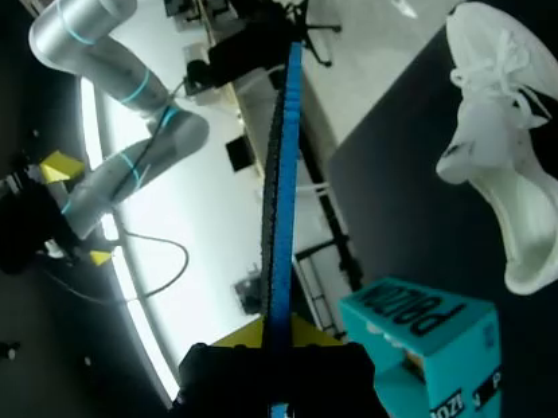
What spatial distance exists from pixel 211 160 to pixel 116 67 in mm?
2821

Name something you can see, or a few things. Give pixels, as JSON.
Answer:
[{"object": "insole", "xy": [279, 175]}]

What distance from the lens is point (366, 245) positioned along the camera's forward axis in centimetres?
80.5

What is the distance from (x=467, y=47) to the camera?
0.201 meters

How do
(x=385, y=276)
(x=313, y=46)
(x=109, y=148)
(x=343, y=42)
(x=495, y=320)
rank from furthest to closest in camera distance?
(x=109, y=148), (x=313, y=46), (x=343, y=42), (x=385, y=276), (x=495, y=320)

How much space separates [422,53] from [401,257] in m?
0.453

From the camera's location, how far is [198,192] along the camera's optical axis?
10.232ft

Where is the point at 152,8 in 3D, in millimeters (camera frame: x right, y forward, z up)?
(-1990, 3329, 3160)

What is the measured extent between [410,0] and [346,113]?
1.219 meters

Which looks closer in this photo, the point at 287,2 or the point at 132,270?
the point at 287,2

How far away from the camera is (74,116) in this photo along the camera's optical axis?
2723 millimetres

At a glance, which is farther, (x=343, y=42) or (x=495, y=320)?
(x=343, y=42)

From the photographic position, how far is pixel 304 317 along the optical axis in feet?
9.028

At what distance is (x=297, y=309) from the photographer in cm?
275.8

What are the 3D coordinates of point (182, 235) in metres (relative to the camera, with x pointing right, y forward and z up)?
(-1.086, 3.055, -0.301)

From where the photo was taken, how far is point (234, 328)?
299.3cm

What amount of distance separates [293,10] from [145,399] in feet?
14.241

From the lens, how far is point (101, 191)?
1.462 ft
